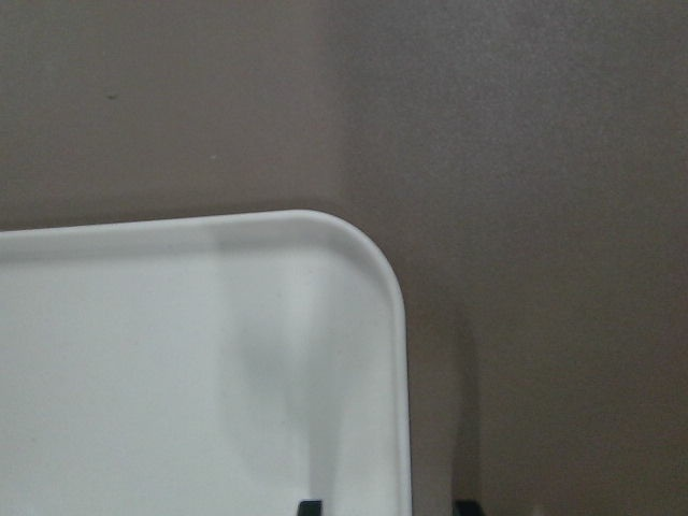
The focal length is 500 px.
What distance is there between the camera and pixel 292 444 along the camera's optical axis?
169 mm

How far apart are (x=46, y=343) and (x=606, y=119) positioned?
0.22m

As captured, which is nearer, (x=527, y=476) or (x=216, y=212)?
(x=527, y=476)

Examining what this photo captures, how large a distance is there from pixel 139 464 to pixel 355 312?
0.10m

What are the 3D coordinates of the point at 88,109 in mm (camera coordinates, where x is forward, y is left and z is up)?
(198, 102, 59)

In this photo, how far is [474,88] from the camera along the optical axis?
158mm

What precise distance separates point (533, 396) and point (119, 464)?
0.15 meters

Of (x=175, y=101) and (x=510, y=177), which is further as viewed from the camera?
(x=175, y=101)

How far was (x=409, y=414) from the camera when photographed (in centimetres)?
16.0

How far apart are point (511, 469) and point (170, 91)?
177 millimetres

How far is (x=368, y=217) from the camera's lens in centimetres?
16.6

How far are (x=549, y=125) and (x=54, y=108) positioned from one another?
0.621ft

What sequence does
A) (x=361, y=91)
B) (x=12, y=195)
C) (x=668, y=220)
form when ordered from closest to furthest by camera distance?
(x=668, y=220), (x=361, y=91), (x=12, y=195)

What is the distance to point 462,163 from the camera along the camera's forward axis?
0.520 feet

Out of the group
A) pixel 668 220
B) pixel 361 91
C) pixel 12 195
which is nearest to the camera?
pixel 668 220

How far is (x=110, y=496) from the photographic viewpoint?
0.19 m

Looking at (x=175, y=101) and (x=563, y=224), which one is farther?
(x=175, y=101)

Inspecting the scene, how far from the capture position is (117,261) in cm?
18.9

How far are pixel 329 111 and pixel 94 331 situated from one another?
122 millimetres

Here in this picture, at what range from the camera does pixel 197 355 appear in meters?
0.18

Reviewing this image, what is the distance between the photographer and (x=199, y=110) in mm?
184

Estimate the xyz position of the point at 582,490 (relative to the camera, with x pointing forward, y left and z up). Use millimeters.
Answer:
(147, -70, -69)

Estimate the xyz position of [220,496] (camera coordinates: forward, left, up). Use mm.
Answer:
(175, 44, -85)
